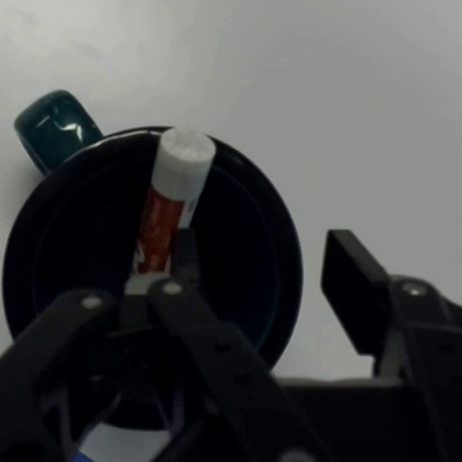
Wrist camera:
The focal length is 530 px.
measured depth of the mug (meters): 0.19
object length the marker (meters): 0.05
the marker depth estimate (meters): 0.17
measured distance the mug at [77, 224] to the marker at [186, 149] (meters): 0.05
